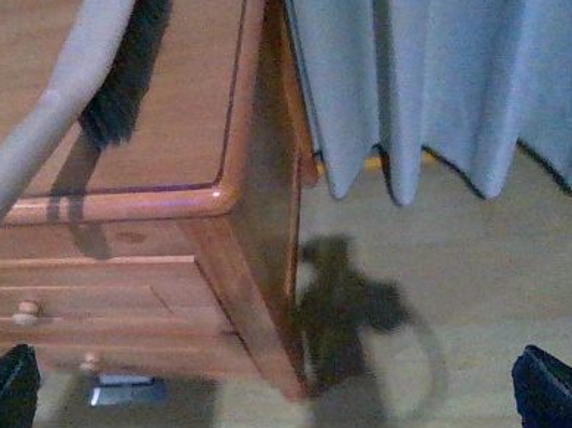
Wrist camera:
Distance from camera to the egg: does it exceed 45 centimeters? not in this picture
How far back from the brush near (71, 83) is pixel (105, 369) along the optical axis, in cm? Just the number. 38
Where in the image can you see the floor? (415, 364)
